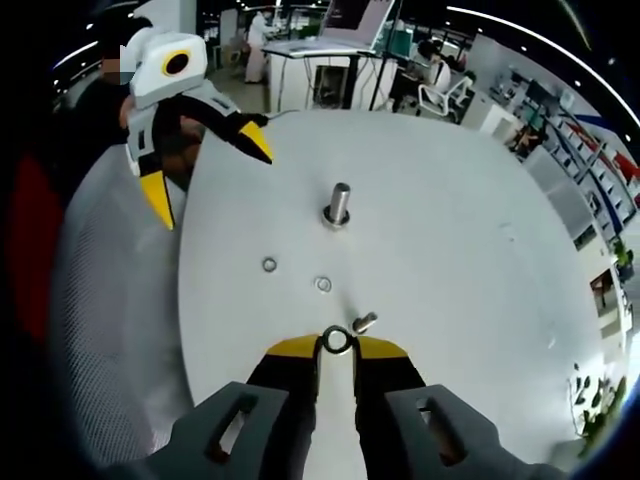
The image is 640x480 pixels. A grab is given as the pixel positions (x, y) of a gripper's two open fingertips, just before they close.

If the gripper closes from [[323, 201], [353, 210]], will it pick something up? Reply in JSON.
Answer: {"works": true}

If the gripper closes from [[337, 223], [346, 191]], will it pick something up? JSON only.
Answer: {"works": true}

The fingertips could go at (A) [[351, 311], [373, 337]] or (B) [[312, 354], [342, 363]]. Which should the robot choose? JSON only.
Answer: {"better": "A", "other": "misses"}

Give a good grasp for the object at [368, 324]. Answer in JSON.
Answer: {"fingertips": [[349, 319], [377, 327]]}

